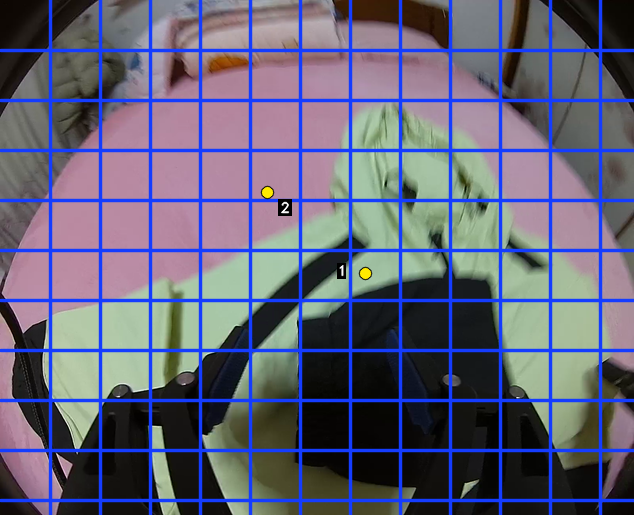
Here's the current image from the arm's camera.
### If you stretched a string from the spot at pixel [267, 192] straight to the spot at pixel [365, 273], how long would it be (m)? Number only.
0.151

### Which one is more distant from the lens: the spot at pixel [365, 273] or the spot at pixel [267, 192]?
spot at pixel [267, 192]

